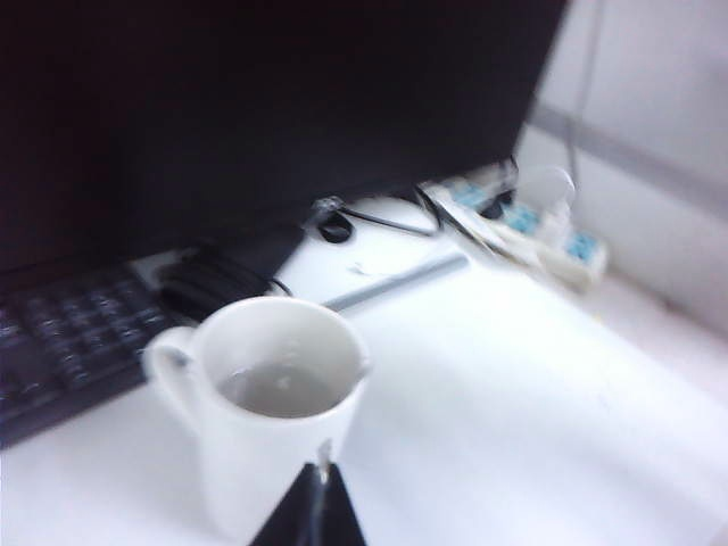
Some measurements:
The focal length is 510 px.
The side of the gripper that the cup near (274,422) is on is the left.
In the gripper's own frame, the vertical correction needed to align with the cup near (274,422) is 3.0 in down.
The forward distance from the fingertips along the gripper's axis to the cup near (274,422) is 3.5 in.
